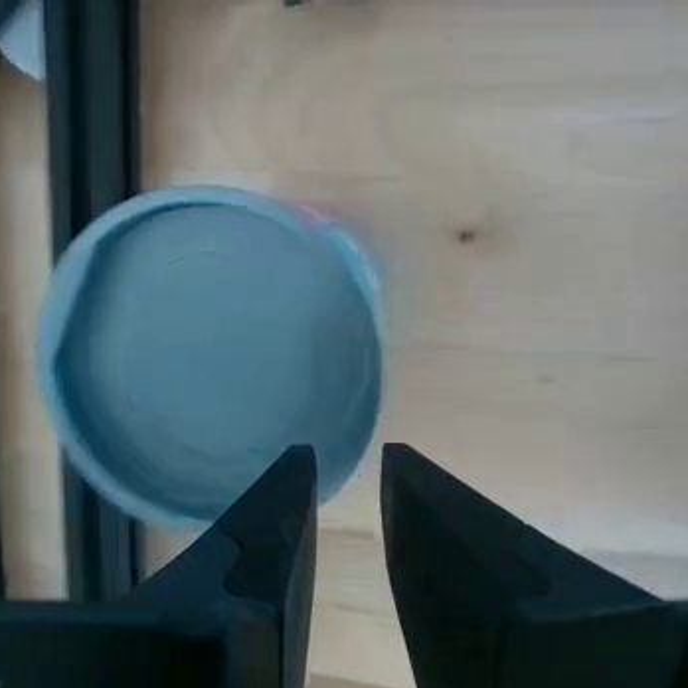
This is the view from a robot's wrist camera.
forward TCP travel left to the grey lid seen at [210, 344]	21 mm
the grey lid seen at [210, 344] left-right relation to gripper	left
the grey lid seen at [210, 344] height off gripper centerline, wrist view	up by 16 mm
